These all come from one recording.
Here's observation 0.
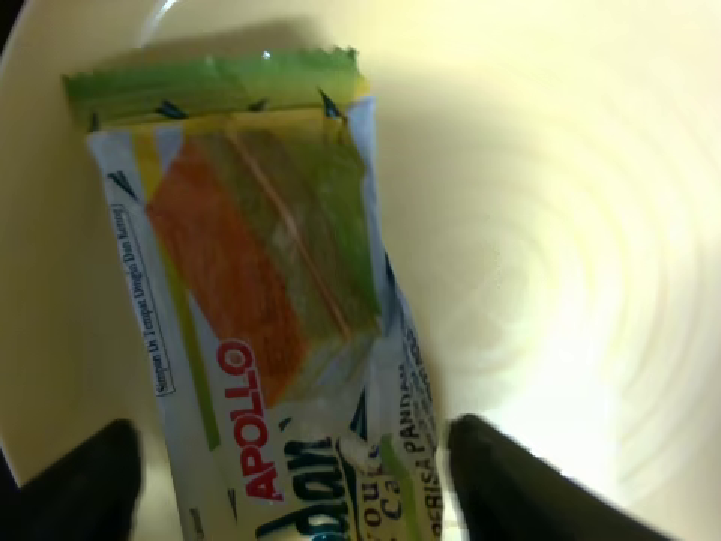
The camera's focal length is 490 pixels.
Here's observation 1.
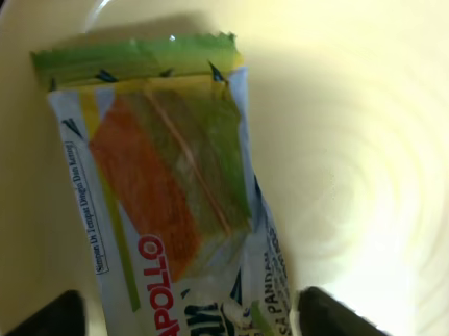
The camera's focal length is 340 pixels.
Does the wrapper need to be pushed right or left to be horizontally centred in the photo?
right
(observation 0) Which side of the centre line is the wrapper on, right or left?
left
